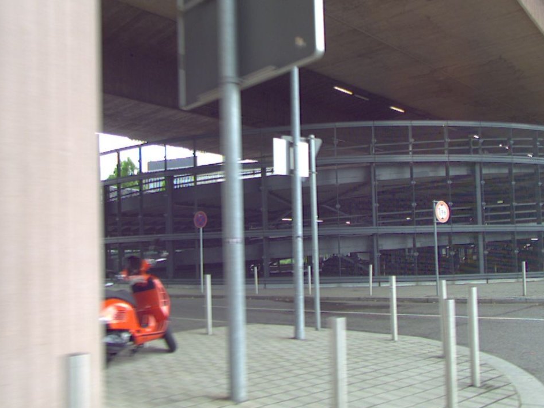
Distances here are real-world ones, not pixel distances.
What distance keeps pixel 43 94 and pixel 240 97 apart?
2.03m

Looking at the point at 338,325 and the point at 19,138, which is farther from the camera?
the point at 338,325

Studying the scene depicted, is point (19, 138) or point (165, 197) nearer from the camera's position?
point (19, 138)

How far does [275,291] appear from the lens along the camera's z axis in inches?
763

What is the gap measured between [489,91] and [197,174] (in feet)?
51.7

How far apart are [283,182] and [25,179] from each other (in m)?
19.4

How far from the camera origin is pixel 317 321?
1127cm

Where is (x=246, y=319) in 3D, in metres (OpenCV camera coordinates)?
(-0.55, 2.34, 11.98)

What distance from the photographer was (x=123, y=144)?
24.9 m

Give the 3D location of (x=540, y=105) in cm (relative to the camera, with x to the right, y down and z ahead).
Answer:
(1429, -504, 3320)

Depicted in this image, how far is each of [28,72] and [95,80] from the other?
0.66 m

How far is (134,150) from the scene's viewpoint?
24.5m

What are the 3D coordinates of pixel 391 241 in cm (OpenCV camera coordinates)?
(444, 140, 2242)

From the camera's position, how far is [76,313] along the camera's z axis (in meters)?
5.85

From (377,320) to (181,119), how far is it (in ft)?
75.4

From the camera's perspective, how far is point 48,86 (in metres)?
3.50

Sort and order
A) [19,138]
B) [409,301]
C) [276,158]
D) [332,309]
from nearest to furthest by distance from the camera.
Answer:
[19,138] < [276,158] < [332,309] < [409,301]

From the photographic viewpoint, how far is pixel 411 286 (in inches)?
794

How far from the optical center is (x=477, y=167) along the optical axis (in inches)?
919

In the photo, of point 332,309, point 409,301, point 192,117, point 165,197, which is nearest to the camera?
point 332,309

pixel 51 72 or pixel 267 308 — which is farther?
pixel 267 308

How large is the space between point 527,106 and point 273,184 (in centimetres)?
1789

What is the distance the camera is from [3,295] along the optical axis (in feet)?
10.5
